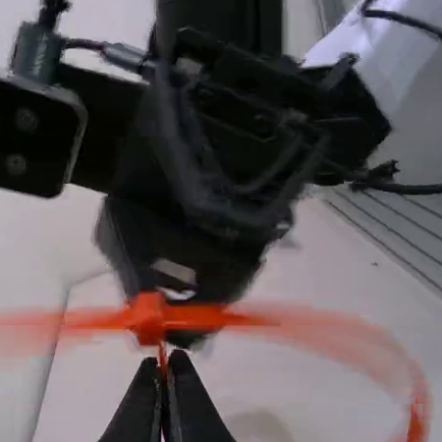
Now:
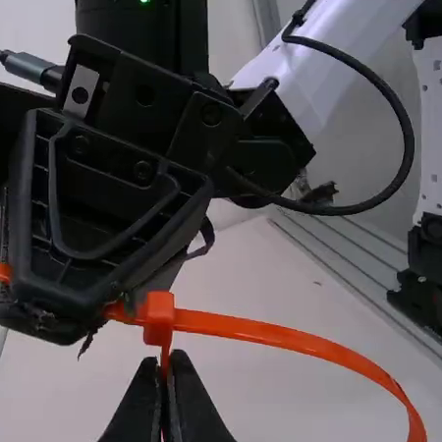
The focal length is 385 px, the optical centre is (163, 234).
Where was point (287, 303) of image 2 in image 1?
[342, 284]
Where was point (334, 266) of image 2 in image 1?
[394, 248]
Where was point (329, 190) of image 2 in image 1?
[389, 169]
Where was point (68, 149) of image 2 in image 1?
moved
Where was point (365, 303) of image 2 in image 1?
[427, 286]
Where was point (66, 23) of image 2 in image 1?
[124, 6]
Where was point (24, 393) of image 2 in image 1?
[84, 360]
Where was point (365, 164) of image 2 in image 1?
[433, 142]
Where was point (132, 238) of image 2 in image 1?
moved
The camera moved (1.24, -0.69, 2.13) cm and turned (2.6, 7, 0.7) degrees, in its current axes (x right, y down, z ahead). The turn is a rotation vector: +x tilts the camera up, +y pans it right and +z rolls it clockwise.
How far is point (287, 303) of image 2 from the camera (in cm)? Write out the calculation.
Same point in image 1: (342, 284)
Lens distortion: small
Without the rotation = (342, 284) rotated by (-2.6, -7, -0.7) degrees = (289, 297)
Parallax in y = 297 - 303 = -6 px, too small to triangulate
Estimated depth ≈ 66.4 cm
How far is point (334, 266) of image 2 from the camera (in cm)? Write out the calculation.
Same point in image 1: (394, 248)
Lens distortion: small
Without the rotation = (394, 248) rotated by (-2.6, -7, -0.7) degrees = (335, 262)
Parallax in y = 262 - 266 = -4 px, too small to triangulate
Estimated depth ≈ 67.9 cm
